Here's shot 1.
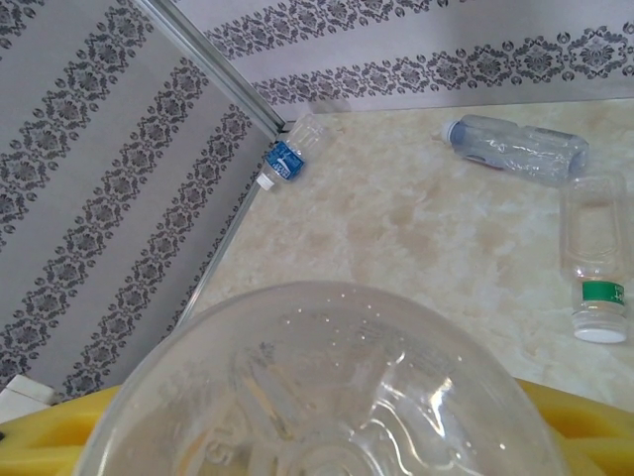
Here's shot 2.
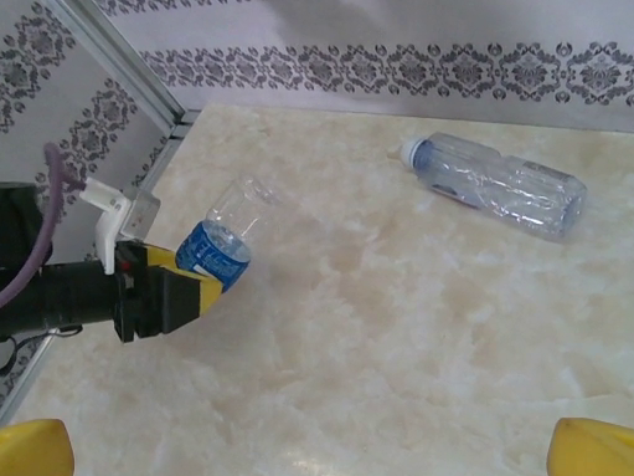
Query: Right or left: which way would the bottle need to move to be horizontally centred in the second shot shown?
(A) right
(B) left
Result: B
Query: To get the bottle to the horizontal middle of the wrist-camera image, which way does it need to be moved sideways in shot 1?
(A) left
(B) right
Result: A
